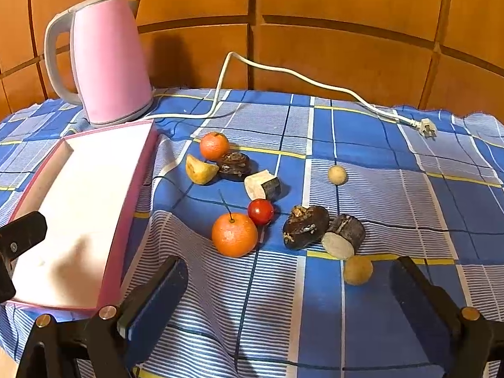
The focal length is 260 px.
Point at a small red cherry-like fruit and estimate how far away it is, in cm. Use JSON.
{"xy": [261, 211], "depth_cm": 25.3}
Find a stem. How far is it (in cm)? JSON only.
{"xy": [231, 218], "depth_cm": 22.2}
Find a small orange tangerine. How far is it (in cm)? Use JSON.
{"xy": [214, 145], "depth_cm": 31.8}
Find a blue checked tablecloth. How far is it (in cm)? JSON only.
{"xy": [379, 310], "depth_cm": 19.3}
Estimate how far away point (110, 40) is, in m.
0.31
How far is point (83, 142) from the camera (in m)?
0.33
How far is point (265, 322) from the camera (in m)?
0.18
